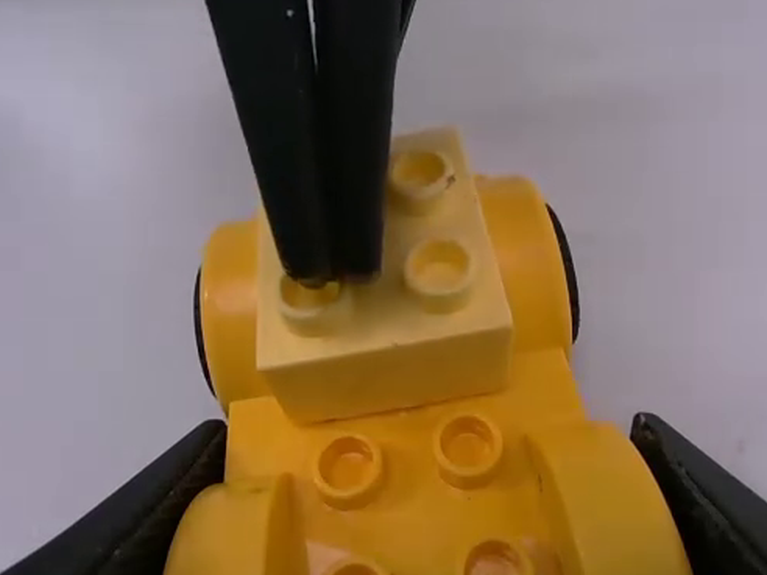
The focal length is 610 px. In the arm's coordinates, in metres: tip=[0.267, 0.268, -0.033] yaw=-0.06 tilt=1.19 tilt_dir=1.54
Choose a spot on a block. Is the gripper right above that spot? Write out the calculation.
Block: at (417, 337)
Where the gripper would land: (428, 452)
Gap right in the picture: about 0.001 m
Gap up in the picture: about 0.003 m
Picture right, in the arm's axes = (cos(yaw), sin(yaw)) = (cos(-0.06), sin(-0.06)) = (0.998, -0.060)
Picture up, in the arm's axes = (-sin(yaw), cos(yaw)) = (0.060, 0.998)
Move = gap right * picture right + gap up * picture up = 0.001 * (0.998, -0.060) + 0.003 * (0.060, 0.998) = (0.001, 0.003) m
Target = tip + move = (0.267, 0.268) + (0.001, 0.003) = (0.268, 0.271) m
Length of the move = sqrt(0.001^2 + 0.003^2) = 0.003 m
Lined up (within 0.02 m)? 0.003 < 0.02, so yes
